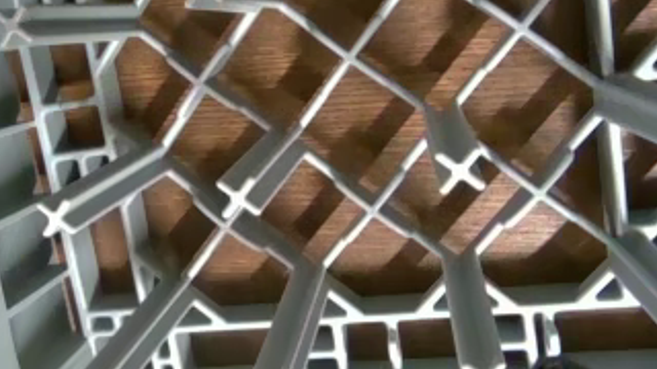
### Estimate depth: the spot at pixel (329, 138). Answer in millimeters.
256

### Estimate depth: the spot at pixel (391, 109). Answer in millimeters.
251

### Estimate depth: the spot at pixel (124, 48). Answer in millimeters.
253

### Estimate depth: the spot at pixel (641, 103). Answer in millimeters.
193

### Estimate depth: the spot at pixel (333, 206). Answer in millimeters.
263

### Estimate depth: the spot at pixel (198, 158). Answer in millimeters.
263

